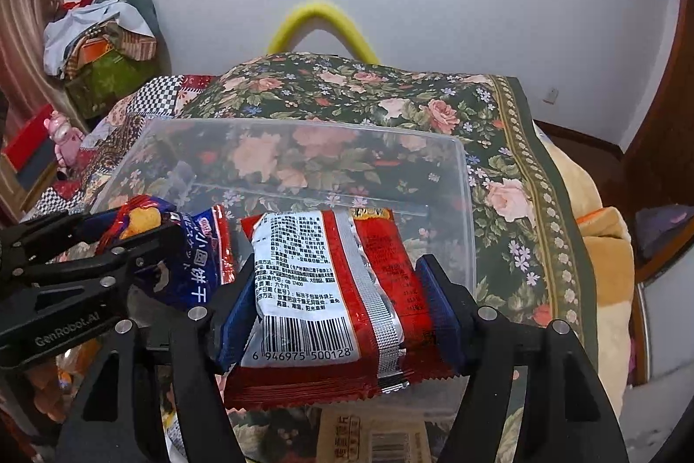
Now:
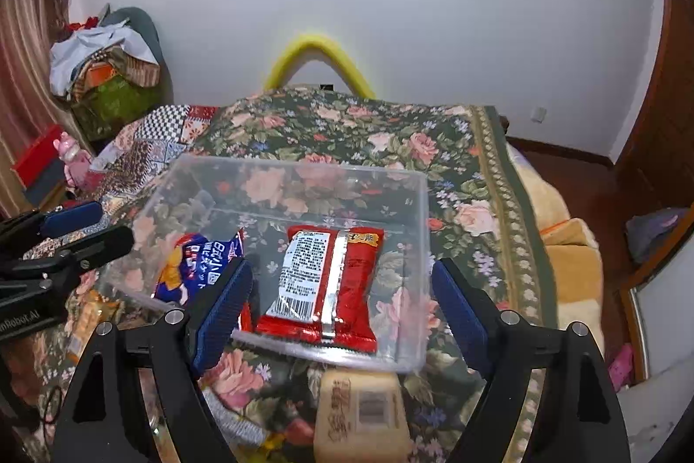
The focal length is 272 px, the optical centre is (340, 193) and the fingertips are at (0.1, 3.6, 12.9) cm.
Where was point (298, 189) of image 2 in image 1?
[296, 158]
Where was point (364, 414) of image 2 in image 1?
[379, 462]
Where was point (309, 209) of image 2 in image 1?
[309, 184]
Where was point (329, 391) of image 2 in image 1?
[332, 430]
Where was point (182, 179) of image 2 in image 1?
[161, 149]
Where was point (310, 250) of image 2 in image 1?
[297, 233]
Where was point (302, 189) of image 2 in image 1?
[300, 159]
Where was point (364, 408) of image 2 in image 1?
[378, 455]
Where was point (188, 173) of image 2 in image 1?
[166, 141]
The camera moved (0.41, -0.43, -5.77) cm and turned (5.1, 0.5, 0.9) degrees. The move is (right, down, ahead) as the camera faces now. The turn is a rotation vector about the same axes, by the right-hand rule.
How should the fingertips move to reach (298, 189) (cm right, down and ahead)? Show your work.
Same point in image 1: (296, 158)
Lens distortion: small
Without the rotation = (296, 158) rotated by (-5.1, -0.5, -0.9) degrees = (294, 183)
Shift in y = 183 - 189 = -6 px, too small to triangulate
Depth ≈ 26.1 cm
Right of the camera = (x - centre x) · depth / focal length = (298 - 340) · 26.1 / 272 = -4.0 cm
Down from the camera = (y - centre y) · depth / focal length = (189 - 193) · 26.1 / 272 = -0.4 cm
From the fingertips = (right, down, depth) - fingertips = (-4.0, -0.4, 26.1) - (0.1, 3.6, 12.9) = (-4.1, -4.0, 13.2) cm
Would closing now pinch that exact spot? no
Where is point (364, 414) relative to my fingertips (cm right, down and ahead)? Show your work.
Same point in image 1: (379, 462)
Lens distortion: too large to triangulate
Depth ≈ 12.0 cm
Right of the camera ≈ 1.4 cm
Down from the camera ≈ 13.0 cm
From the fingertips = (right, down, depth) - fingertips = (1.4, 13.0, 12.0) - (0.1, 3.6, 12.9) = (1.3, 9.4, -0.9) cm
Would closing now pinch that exact spot? no
